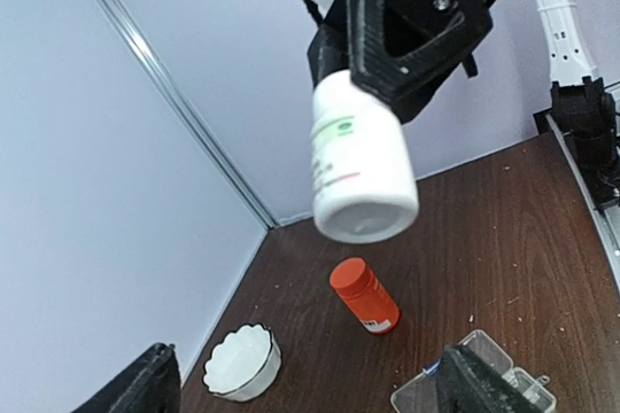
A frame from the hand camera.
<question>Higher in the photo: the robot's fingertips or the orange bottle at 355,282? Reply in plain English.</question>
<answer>In the photo, the orange bottle at 355,282 appears higher than the robot's fingertips.</answer>
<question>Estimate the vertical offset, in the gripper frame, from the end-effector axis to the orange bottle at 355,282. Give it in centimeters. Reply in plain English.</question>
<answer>For the arm to point straight at the orange bottle at 355,282, its up/down shift in the tool frame is 22.7 centimeters down.</answer>
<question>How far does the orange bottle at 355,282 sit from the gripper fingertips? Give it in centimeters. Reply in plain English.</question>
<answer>From the end effector fingertips to the orange bottle at 355,282 it is 37.7 centimeters.</answer>
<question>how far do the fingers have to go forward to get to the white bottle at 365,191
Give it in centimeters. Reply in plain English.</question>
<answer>Only counting the approach direction, the white bottle at 365,191 is forward of the fingertip plane by 2.3 centimeters.</answer>
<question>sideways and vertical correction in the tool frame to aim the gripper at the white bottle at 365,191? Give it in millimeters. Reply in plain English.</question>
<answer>To line the gripper up with the white bottle at 365,191 in its own frame, it should move 14 millimeters right and 42 millimeters up.</answer>
